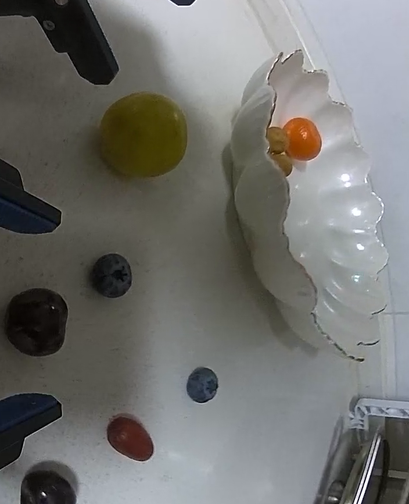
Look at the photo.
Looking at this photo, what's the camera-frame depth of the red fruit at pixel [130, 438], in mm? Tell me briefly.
About 164 mm.
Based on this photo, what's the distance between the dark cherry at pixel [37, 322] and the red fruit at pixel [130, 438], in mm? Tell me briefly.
I'd say 82 mm.
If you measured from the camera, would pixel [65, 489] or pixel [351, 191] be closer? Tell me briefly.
Should be pixel [65, 489].
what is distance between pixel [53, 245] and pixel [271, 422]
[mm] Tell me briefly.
About 243 mm apart.
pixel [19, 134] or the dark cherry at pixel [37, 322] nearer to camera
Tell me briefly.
Pretty sure it's the dark cherry at pixel [37, 322].
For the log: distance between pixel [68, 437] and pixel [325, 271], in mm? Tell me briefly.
The distance is about 316 mm.
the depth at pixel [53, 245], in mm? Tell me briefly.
Estimated at 164 mm.
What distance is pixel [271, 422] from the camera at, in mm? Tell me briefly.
293 mm.
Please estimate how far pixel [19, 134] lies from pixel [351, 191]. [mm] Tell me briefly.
Close to 376 mm.
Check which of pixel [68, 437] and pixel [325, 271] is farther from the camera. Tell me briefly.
Pixel [325, 271] lies farther out.
